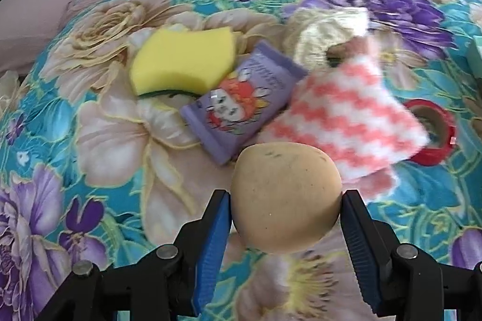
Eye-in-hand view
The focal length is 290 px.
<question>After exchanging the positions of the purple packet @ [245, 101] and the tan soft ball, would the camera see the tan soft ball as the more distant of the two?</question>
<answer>Yes.</answer>
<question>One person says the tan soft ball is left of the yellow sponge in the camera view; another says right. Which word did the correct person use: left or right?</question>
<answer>Right.</answer>
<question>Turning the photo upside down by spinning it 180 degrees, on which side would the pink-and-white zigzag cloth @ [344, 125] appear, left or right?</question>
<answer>Left.</answer>
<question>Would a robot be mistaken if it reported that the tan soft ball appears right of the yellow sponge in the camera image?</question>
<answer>No.</answer>
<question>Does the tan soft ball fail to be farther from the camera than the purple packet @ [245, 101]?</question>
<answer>Yes.</answer>
